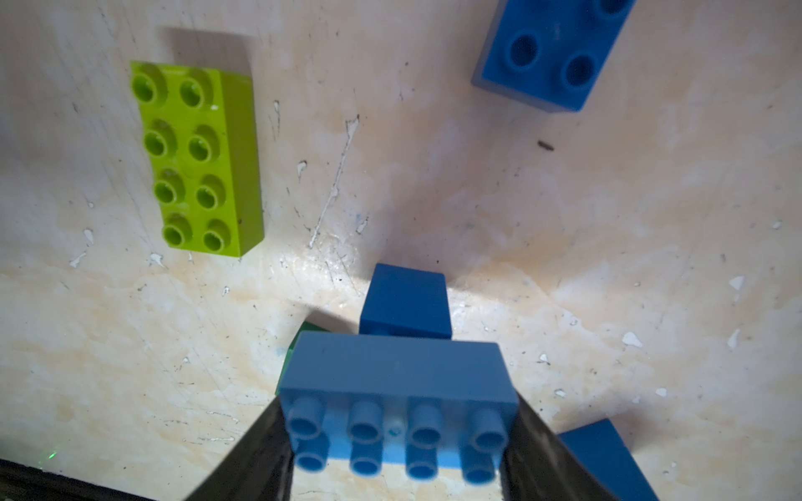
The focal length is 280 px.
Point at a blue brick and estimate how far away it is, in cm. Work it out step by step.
Location: (413, 402)
Opposite edges: (280, 398), (515, 415)
Size in the image = √((515 − 280)² + (415 − 398)²) = 236 px
True size ≈ 6.4 cm
Distance from the camera = focal length × true size / size in the image = 280 × 6.4 / 236 = 7.6 cm
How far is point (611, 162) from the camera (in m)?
0.105
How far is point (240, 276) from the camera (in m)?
0.141
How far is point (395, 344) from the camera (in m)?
0.088
